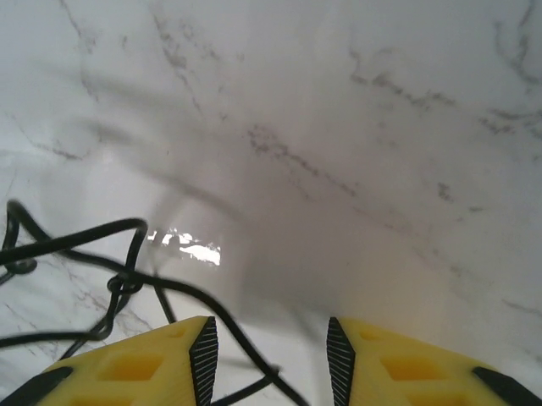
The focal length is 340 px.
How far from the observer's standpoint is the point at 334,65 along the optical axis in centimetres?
7.4

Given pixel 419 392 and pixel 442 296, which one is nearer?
pixel 419 392

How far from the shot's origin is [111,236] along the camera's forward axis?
0.10m

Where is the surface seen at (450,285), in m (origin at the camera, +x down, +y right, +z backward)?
(0.019, 0.044, -0.081)

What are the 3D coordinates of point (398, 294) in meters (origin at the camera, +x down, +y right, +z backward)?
(0.023, 0.033, -0.085)

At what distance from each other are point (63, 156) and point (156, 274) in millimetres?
45

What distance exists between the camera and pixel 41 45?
0.301 ft

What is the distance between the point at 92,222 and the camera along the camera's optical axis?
10.5cm

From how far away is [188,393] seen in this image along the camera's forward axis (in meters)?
0.07

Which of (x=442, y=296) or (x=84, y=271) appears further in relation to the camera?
(x=84, y=271)

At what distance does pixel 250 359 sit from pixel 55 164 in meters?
0.09

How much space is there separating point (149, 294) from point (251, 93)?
71 millimetres

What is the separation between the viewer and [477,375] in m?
0.06

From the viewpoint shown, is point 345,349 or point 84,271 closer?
point 345,349

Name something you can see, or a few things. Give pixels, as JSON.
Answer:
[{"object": "black cable", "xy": [85, 233]}]

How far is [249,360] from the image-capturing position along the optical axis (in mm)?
104

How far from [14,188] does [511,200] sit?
0.14 metres

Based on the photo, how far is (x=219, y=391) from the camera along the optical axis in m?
0.11
